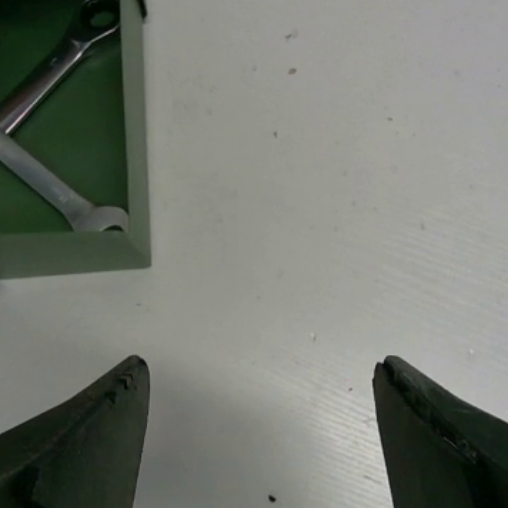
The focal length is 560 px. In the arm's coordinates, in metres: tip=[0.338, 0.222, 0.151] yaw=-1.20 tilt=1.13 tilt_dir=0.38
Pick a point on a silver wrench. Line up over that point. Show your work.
Silver wrench: pixel (92, 26)
Where the gripper would land: (268, 408)
Gap right in the image ≈ -0.112 m
Gap up in the image ≈ 0.238 m
Image right, in the arm's axes = (cos(yaw), sin(yaw)) = (cos(-1.20), sin(-1.20)) = (0.362, -0.932)
Image up, in the arm's axes = (-sin(yaw), cos(yaw)) = (0.932, 0.362)
Move = gap right × image right + gap up × image up = -0.112 × (0.362, -0.932) + 0.238 × (0.932, 0.362) = (0.181, 0.191) m
Goal = tip + move = (0.338, 0.222) + (0.181, 0.191) = (0.519, 0.413) m
Distance to move = √(0.181² + 0.191²) = 0.263 m
Lined up to begin with (within 0.02 m)? 0.263 ≥ 0.02, so no
